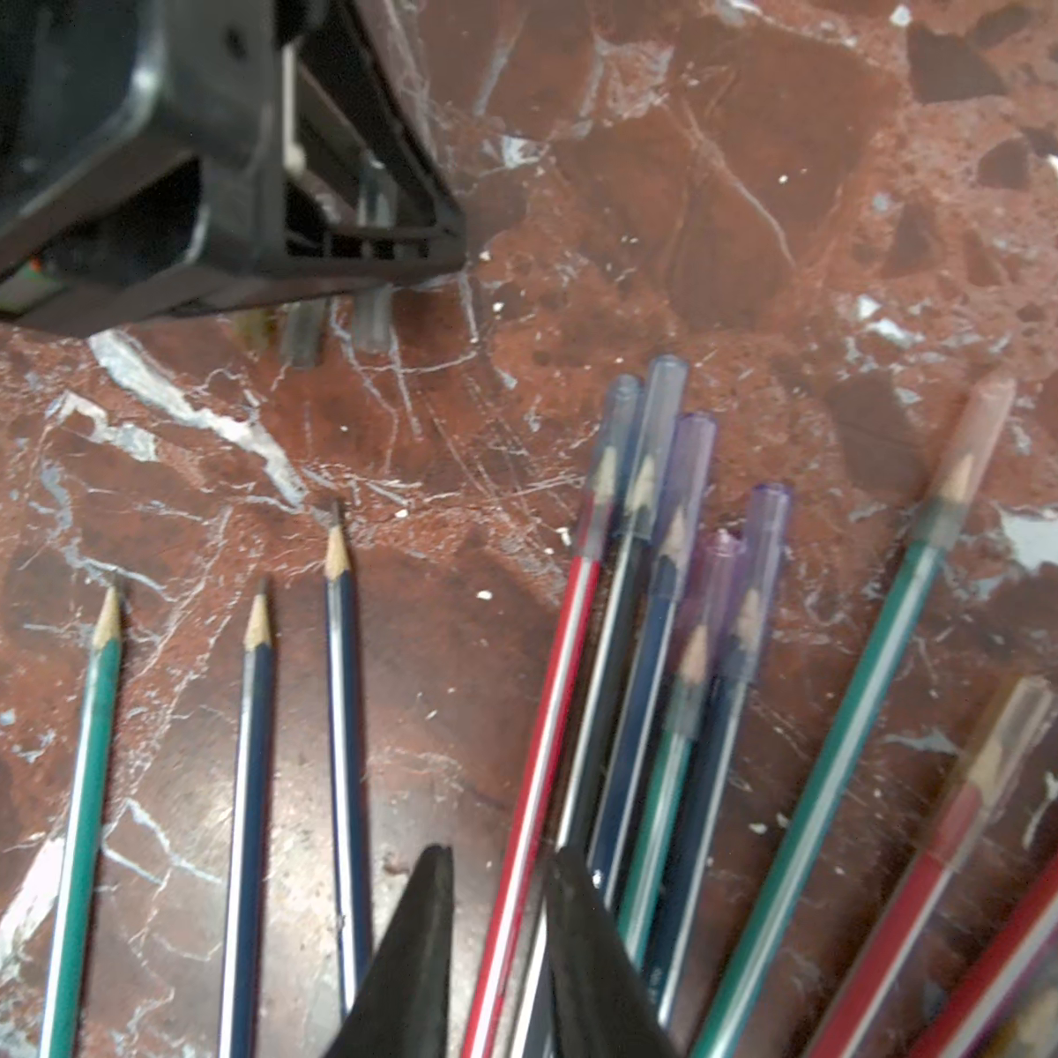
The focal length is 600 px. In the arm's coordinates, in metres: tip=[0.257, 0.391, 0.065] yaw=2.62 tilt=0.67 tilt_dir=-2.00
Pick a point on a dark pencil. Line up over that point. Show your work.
Dark pencil: at (252, 780)
Spot straight below the gripper: (515, 804)
Gap right in the picture ≈ -0.066 m
Gap up in the picture ≈ 0.004 m
Picture right, in the arm's axes = (cos(yaw), sin(yaw)) = (cos(2.62), sin(2.62)) = (-0.867, 0.498)
Picture up, in the arm's axes = (-sin(yaw), cos(yaw)) = (-0.498, -0.867)
Move = gap right × picture right + gap up × picture up = -0.066 × (-0.867, 0.498) + 0.004 × (-0.498, -0.867) = (0.055, -0.036) m
Goal = tip + move = (0.257, 0.391) + (0.055, -0.036) = (0.312, 0.355) m
Length of the move = √(0.055² + (-0.036)²) = 0.066 m
Lined up before moving (within 0.02 m)? 0.066 ≥ 0.02, so no
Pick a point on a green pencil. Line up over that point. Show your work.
Green pencil: at (946, 504)
Spot straight below the gripper: (515, 804)
Gap right in the picture ≈ 0.106 m
Gap up in the picture ≈ 0.067 m
Picture right, in the arm's axes = (cos(yaw), sin(yaw)) = (cos(2.62), sin(2.62)) = (-0.867, 0.498)
Picture up, in the arm's axes = (-sin(yaw), cos(yaw)) = (-0.498, -0.867)
Move = gap right × picture right + gap up × picture up = 0.106 × (-0.867, 0.498) + 0.067 × (-0.498, -0.867) = (-0.125, -0.005) m
Goal = tip + move = (0.257, 0.391) + (-0.125, -0.005) = (0.132, 0.386) m
Length of the move = √((-0.125)² + (-0.005)²) = 0.125 m
Lined up before moving (within 0.02 m)? 0.125 ≥ 0.02, so no
